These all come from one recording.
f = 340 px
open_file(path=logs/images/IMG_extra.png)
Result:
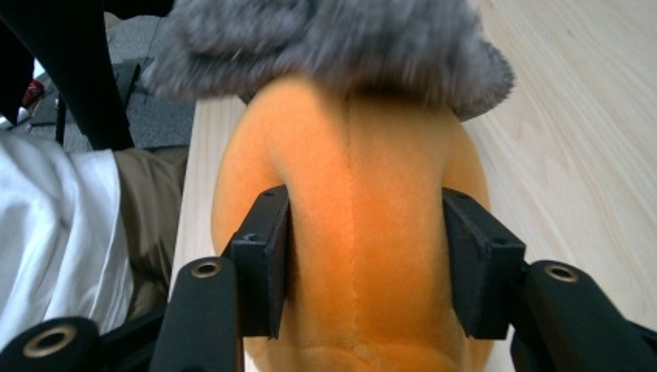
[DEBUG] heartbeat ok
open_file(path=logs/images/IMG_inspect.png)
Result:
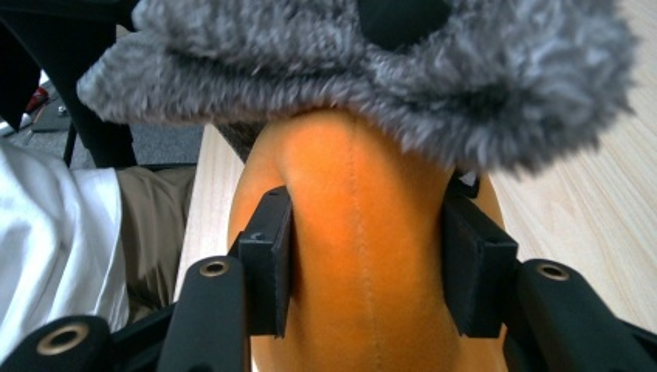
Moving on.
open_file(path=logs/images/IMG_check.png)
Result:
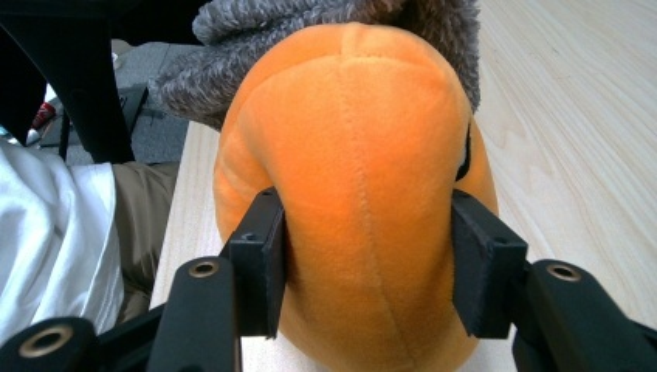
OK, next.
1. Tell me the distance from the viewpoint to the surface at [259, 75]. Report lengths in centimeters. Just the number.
9.0
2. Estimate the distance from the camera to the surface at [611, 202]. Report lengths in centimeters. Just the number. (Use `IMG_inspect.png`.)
23.7
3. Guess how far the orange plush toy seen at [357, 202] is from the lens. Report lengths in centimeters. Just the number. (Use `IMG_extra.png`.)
8.5
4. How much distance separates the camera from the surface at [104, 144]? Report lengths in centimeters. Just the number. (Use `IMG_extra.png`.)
47.8
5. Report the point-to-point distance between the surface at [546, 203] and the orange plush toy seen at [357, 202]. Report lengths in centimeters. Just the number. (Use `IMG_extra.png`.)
18.5
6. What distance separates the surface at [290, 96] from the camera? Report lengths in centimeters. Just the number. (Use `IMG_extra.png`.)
9.9
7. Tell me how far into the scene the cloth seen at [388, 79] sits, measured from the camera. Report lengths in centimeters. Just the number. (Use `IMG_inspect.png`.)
6.5
